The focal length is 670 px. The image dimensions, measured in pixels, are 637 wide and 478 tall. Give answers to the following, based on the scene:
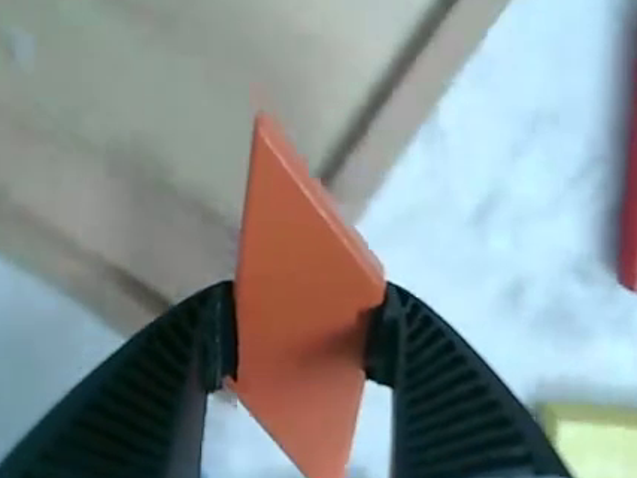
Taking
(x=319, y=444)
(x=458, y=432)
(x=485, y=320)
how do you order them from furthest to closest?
(x=485, y=320) > (x=319, y=444) > (x=458, y=432)

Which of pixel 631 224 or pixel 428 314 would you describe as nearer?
pixel 428 314

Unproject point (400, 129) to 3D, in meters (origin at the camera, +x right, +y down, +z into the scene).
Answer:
(0.018, -0.024, 0.147)

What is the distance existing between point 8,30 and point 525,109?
0.12 m

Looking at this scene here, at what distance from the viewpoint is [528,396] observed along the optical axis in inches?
6.61

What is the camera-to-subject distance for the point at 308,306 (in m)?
0.12

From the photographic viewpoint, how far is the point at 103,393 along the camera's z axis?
3.80 inches

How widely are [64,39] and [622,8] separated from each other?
0.408 ft

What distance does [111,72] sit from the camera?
0.15 m

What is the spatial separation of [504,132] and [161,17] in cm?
8.2

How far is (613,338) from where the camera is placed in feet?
0.54

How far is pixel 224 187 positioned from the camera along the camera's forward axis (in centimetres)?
15.7

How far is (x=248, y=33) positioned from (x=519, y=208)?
0.244 feet

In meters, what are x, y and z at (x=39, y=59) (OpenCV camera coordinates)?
(-0.064, -0.041, 0.152)

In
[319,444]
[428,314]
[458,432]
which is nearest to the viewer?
[458,432]

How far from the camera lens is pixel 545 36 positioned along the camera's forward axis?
0.15 m

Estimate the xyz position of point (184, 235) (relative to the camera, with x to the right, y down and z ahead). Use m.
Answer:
(-0.032, -0.001, 0.161)

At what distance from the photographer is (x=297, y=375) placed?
0.13 m

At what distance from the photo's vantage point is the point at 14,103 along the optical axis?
155 mm

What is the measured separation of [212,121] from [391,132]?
41mm

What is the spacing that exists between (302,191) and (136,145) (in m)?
0.06

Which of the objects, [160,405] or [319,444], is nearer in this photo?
[160,405]
